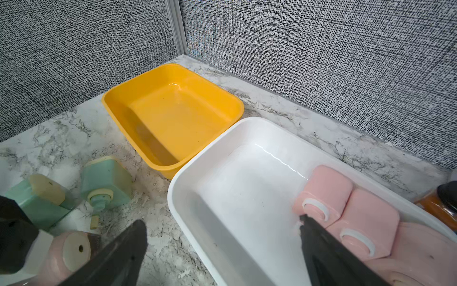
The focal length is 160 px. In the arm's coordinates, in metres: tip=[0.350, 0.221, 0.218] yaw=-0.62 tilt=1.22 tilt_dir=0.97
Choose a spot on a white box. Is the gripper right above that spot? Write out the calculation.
White box: at (188, 178)
Going straight down, the gripper lands at: (229, 273)
Error right in the picture ≈ -0.073 m
Error up in the picture ≈ 0.125 m
Picture right, in the arm's axes = (cos(yaw), sin(yaw)) = (cos(-0.62), sin(-0.62)) = (0.814, -0.581)
Picture up, in the arm's axes = (-sin(yaw), cos(yaw)) = (0.581, 0.814)
Move = error right · picture right + error up · picture up = -0.073 · (0.814, -0.581) + 0.125 · (0.581, 0.814) = (0.013, 0.144) m
Target = tip + move = (0.350, 0.221) + (0.013, 0.144) = (0.363, 0.365) m
Distance to move = √(0.013² + 0.144²) = 0.145 m
Lined up (within 0.02 m)? 0.145 ≥ 0.02, so no
